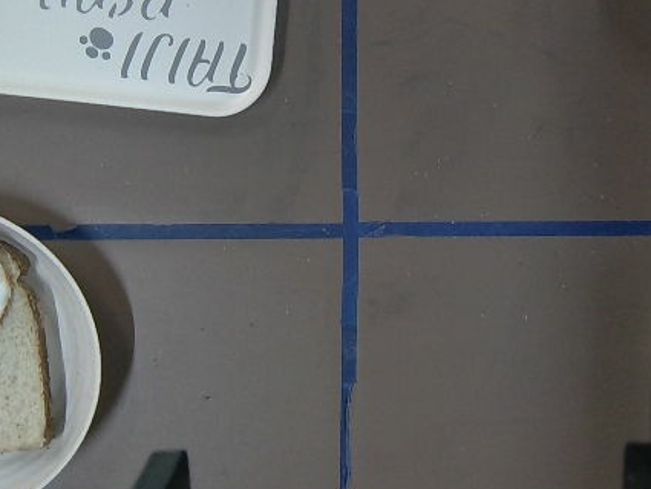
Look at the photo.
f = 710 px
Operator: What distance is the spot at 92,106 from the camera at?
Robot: 17.6 inches
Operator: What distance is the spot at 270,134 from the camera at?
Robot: 17.8 inches
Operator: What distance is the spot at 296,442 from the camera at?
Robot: 18.9 inches
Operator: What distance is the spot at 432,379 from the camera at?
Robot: 18.8 inches
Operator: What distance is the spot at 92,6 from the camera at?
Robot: 17.2 inches
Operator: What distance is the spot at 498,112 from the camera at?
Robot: 17.9 inches
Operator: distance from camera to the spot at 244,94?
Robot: 17.5 inches
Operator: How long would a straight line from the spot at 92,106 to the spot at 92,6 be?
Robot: 2.4 inches
